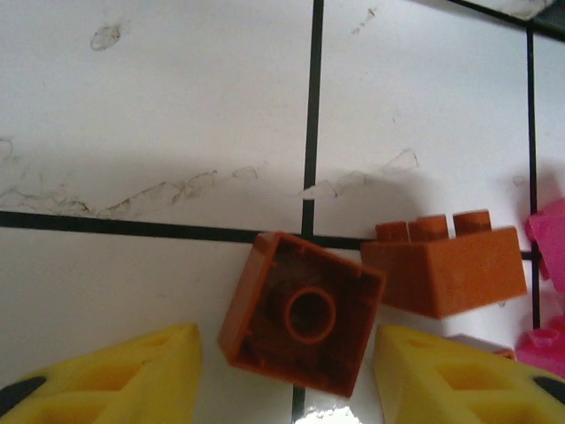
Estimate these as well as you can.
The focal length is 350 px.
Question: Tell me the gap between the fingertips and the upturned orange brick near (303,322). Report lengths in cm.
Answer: 0.9cm

